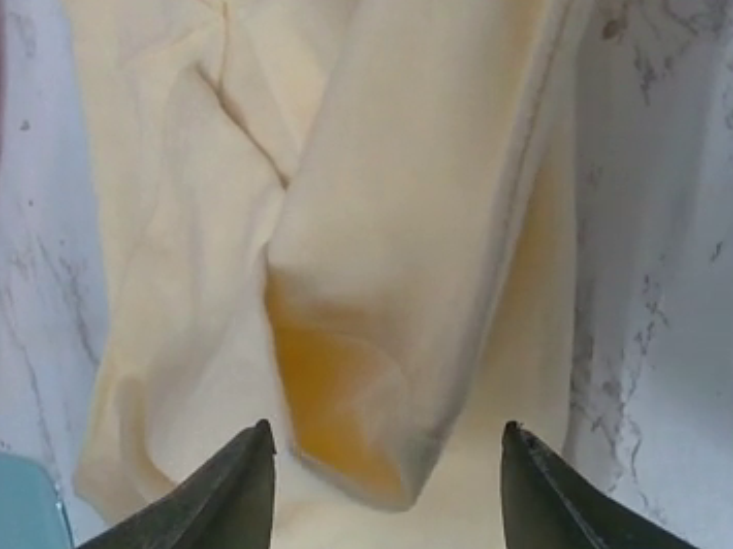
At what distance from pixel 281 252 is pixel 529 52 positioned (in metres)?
0.07

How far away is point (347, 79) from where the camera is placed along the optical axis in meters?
0.16

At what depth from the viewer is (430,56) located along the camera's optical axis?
0.15m

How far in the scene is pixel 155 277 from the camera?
298 millimetres

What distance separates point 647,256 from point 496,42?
0.05 metres

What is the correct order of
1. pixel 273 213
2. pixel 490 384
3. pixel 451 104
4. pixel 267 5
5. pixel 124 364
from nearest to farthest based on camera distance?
pixel 451 104, pixel 490 384, pixel 267 5, pixel 273 213, pixel 124 364

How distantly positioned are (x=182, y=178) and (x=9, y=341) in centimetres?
26.5

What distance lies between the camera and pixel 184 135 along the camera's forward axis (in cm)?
26.6

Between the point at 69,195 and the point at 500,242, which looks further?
the point at 69,195

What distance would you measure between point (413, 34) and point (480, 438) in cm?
8.8

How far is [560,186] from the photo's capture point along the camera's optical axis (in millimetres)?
154

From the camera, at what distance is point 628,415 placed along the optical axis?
16.4 centimetres

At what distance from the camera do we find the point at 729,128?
0.14 metres

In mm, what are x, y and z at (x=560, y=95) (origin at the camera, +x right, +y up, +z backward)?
(34, 31, -141)

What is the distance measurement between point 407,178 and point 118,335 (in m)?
0.20

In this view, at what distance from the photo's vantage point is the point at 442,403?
16.1cm

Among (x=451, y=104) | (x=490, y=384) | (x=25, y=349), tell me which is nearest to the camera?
(x=451, y=104)

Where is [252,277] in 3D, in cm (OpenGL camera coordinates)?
(-2.6, -0.1, -19.1)

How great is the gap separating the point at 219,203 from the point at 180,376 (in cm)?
6.6

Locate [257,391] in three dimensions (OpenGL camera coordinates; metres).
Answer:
(-0.026, -0.028, -0.190)

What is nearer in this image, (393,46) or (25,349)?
(393,46)

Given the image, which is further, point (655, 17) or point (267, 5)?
point (267, 5)

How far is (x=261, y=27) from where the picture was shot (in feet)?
0.65
